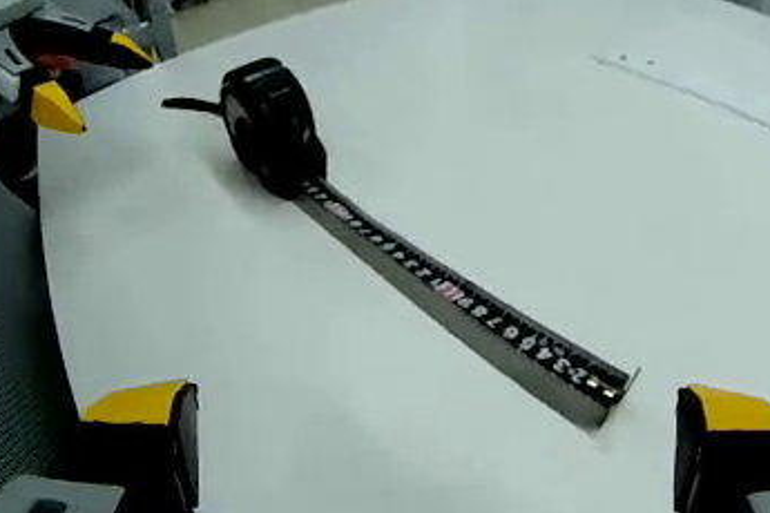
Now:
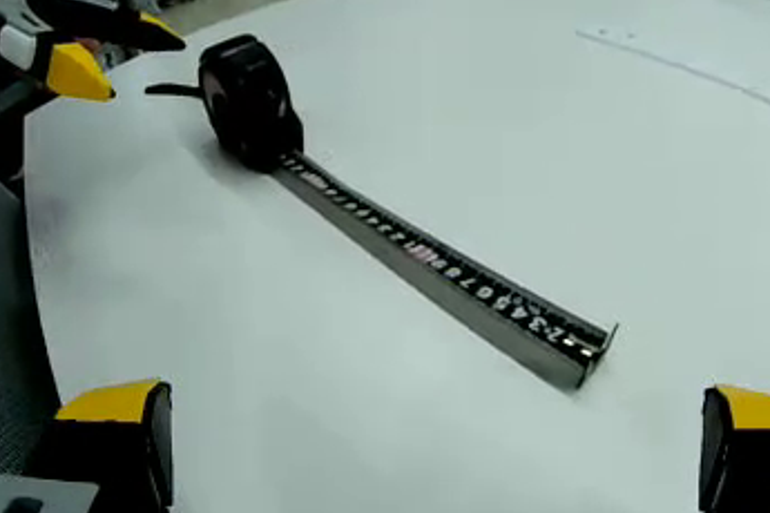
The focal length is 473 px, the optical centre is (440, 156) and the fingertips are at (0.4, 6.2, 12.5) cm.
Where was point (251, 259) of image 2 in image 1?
[274, 288]
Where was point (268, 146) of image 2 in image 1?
[292, 173]
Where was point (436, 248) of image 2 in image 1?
[462, 286]
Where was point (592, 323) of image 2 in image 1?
[615, 366]
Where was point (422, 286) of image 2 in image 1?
[448, 323]
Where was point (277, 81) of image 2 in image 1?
[302, 109]
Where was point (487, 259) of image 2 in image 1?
[510, 300]
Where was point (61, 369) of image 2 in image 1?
[77, 384]
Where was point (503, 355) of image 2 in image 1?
[526, 394]
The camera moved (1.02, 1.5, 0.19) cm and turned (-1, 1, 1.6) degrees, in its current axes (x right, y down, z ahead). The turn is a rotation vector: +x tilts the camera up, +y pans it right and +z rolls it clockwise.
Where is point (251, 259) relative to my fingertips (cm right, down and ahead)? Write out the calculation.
Same point in image 1: (274, 288)
Lens distortion: too large to triangulate
Depth: about 24.2 cm
Right of the camera: about -10.4 cm
Down from the camera: about 5.7 cm
From the fingertips = (right, down, depth) - fingertips = (-10.4, 5.7, 24.2) - (0.4, 6.2, 12.5) = (-10.8, -0.5, 11.7) cm
Between the fingers? no
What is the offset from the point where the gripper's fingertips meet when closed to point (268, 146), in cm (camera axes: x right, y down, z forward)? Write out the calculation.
Same point in image 1: (292, 173)
Lens distortion: too large to triangulate
Depth: about 30.9 cm
Right of the camera: about -11.7 cm
Down from the camera: about -0.7 cm
From the fingertips = (right, down, depth) - fingertips = (-11.7, -0.7, 30.9) - (0.4, 6.2, 12.5) = (-12.1, -6.9, 18.4) cm
Between the fingers? no
